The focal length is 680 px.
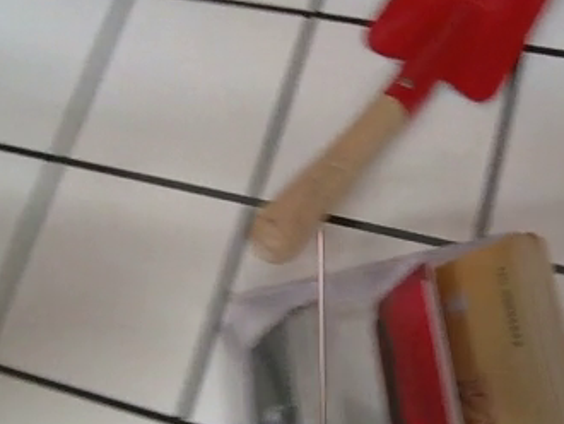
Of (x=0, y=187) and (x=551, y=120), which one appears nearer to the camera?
(x=551, y=120)

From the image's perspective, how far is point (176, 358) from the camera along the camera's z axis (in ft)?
0.931

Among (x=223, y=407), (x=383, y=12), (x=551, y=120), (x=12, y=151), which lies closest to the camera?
(x=223, y=407)

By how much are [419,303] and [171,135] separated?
15.8cm

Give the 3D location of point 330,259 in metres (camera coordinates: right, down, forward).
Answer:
(0.021, 0.020, 0.288)

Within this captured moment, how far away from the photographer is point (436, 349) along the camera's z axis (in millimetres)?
205

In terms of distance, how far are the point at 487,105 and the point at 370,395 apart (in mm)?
141

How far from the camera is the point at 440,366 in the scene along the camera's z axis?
0.665ft

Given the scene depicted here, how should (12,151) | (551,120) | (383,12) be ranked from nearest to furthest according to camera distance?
(551,120)
(383,12)
(12,151)

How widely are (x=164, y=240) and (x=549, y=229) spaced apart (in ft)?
0.544

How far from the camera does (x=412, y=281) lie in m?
0.224

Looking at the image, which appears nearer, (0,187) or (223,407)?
(223,407)

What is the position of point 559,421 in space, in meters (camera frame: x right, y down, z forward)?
(0.078, 0.058, 0.181)

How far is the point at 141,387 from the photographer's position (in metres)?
0.282

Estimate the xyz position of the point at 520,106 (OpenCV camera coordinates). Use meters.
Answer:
(0.106, -0.046, 0.298)

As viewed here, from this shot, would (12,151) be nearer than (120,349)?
No

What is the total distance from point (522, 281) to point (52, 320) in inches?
7.99

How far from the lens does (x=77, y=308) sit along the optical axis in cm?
30.0

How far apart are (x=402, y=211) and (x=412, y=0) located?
0.099 meters

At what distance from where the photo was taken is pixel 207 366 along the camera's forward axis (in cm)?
28.0

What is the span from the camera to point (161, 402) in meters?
0.278

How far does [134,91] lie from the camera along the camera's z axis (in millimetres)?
336

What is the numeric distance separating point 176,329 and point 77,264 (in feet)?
0.189
